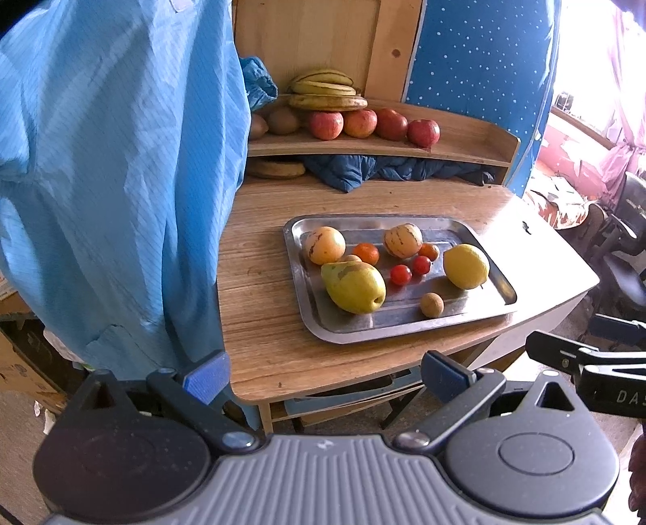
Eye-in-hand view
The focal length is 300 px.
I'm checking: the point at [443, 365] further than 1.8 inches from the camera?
Yes.
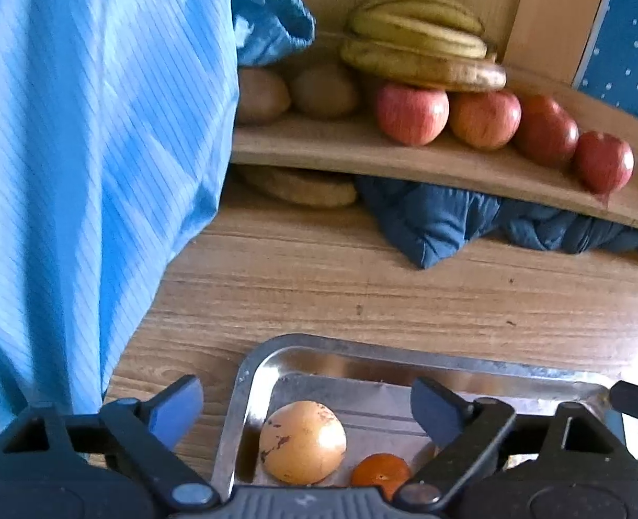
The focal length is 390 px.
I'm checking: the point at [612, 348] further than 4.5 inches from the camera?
Yes.
